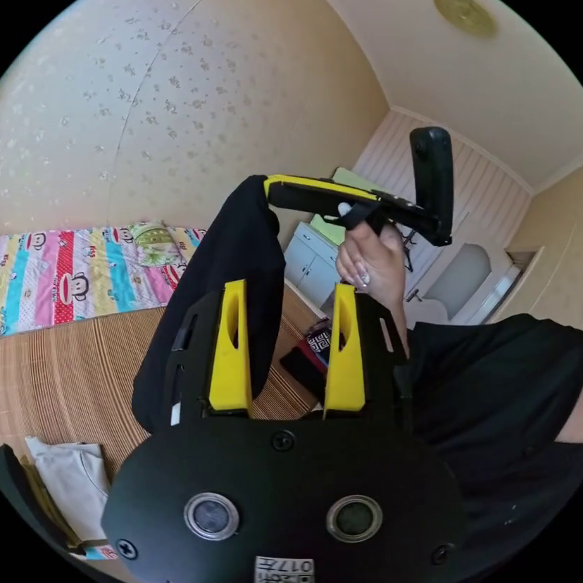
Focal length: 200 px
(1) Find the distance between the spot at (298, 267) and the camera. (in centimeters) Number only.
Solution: 264
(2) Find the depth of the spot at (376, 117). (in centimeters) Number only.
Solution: 199
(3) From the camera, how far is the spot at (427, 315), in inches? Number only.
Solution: 84
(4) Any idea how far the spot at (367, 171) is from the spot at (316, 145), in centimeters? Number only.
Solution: 100
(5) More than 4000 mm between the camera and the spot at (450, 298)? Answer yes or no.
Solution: no
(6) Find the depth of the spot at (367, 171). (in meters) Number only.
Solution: 2.40
